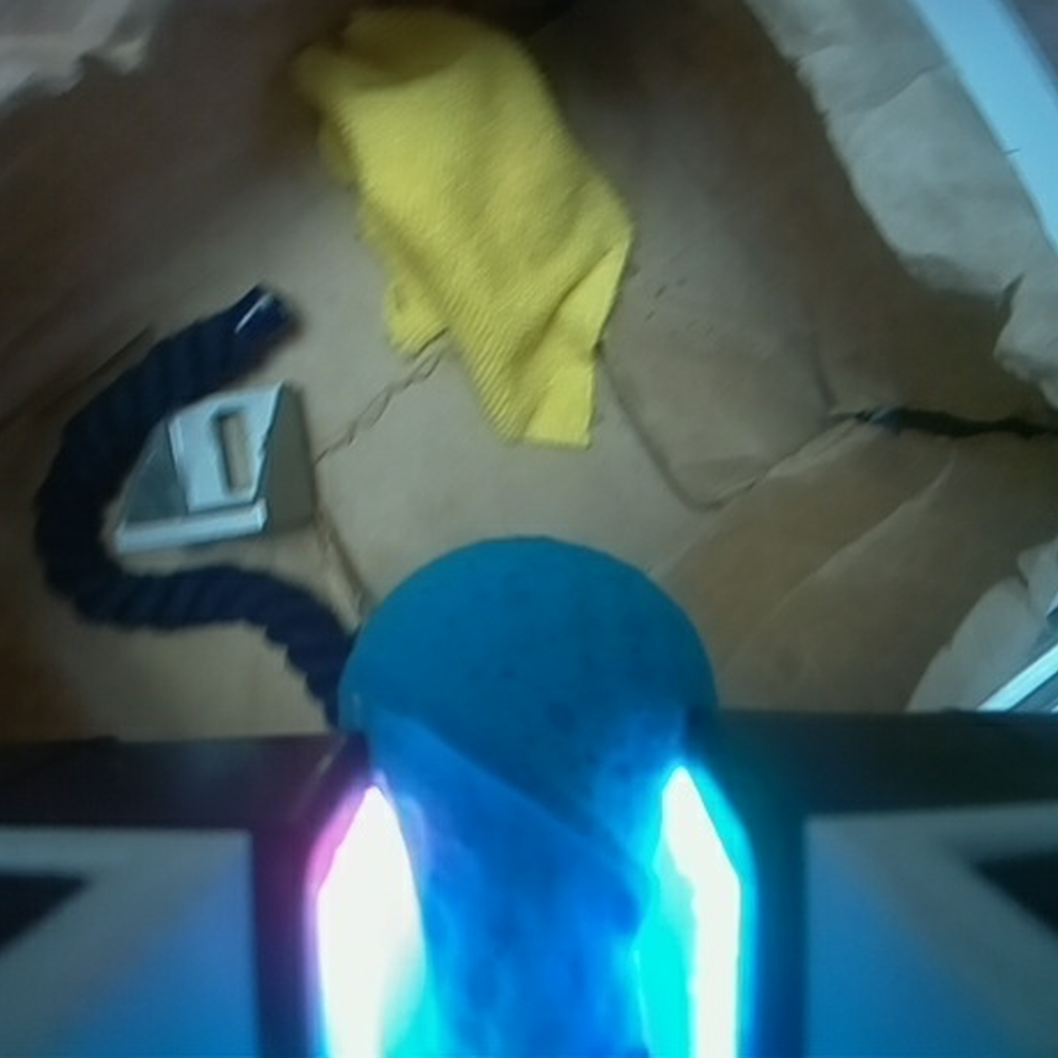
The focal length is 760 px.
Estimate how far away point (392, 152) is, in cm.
18.9
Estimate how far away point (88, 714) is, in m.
0.239
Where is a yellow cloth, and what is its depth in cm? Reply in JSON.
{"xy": [474, 219], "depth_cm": 20.0}
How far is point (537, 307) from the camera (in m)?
0.220
